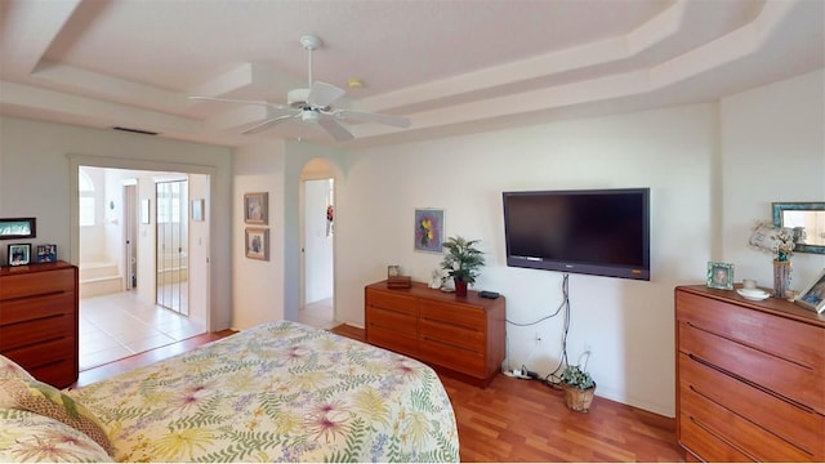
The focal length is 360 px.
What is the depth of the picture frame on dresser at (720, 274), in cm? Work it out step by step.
Endpoints: (720, 261), (720, 289)
Real size ≈ 16.5 cm
Size in the image = 289 − 261 = 28 px
Depth = focal length × real size / size in the image = 360 × 16.5 / 28 = 212.1 cm
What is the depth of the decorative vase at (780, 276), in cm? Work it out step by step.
Endpoints: (781, 260), (781, 298)
Real size ≈ 20.2 cm
Size in the image = 298 − 260 = 38 px
Depth = focal length × real size / size in the image = 360 × 20.2 / 38 = 191.4 cm
